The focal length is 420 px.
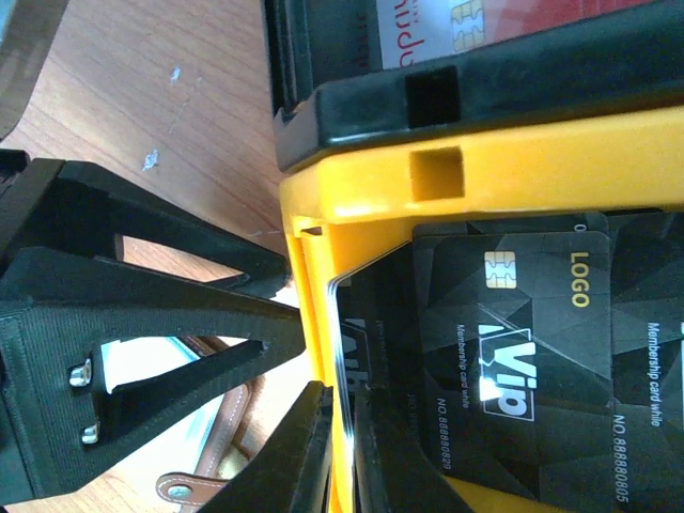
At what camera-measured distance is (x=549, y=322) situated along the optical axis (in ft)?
0.366

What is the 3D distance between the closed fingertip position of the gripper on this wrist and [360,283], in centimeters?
3.0

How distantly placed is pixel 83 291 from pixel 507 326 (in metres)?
0.107

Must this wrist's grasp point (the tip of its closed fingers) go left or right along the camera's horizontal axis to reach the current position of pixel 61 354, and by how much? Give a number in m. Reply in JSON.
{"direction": "left", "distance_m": 0.062}

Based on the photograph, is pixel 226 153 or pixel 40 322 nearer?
pixel 40 322

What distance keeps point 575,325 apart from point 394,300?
0.048m

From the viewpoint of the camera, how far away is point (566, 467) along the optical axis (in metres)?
0.118

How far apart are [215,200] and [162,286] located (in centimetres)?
7.5

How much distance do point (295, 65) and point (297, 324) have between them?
0.072m

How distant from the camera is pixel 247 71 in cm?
15.5

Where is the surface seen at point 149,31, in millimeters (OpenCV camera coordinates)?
(-80, -92, 171)

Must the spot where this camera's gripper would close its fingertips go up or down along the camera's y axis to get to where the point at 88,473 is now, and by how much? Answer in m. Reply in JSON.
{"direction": "down", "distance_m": 0.026}

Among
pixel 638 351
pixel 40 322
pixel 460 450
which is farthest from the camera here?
pixel 460 450

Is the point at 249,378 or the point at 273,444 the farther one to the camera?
the point at 249,378

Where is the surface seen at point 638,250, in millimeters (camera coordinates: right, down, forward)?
(71, -1, 99)

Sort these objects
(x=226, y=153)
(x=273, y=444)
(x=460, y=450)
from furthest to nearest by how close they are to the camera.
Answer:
(x=226, y=153), (x=460, y=450), (x=273, y=444)

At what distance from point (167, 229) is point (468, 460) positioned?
0.123 metres

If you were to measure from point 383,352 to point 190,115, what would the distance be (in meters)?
0.123

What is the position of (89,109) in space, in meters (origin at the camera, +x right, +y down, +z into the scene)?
(-0.119, -0.068, 0.196)

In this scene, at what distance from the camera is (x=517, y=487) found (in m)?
0.125

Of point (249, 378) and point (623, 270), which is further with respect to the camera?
point (249, 378)

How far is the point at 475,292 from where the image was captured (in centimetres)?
11.9

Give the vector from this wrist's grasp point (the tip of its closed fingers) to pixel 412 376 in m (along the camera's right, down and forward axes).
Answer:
(0.021, 0.006, 0.035)

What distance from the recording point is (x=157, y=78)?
0.571 feet

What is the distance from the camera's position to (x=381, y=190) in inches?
2.25

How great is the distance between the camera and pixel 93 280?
9.4 cm

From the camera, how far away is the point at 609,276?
103mm
